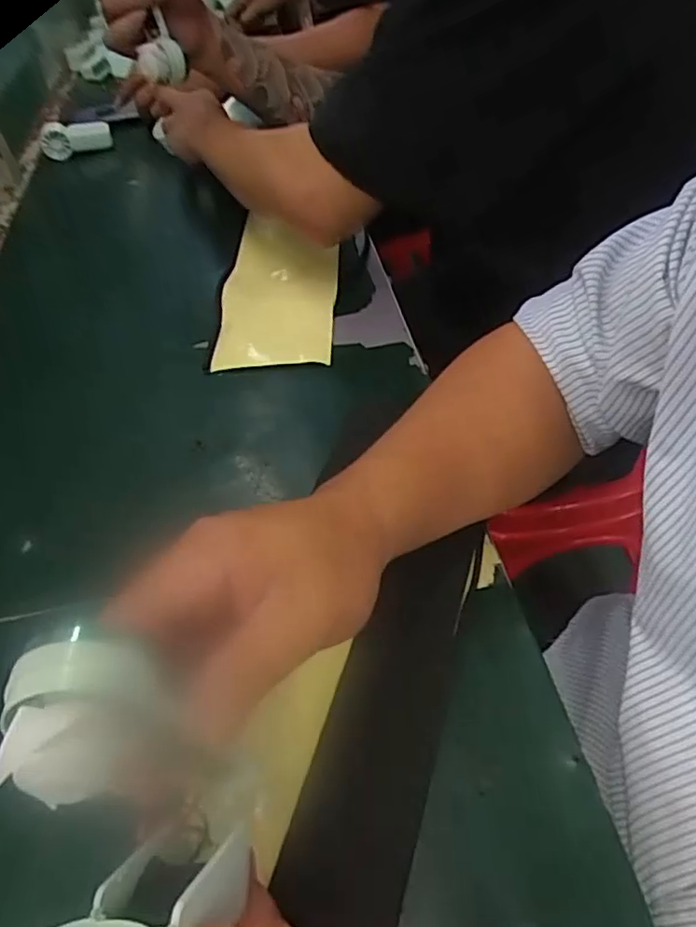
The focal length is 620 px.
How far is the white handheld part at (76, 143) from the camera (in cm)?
85.4
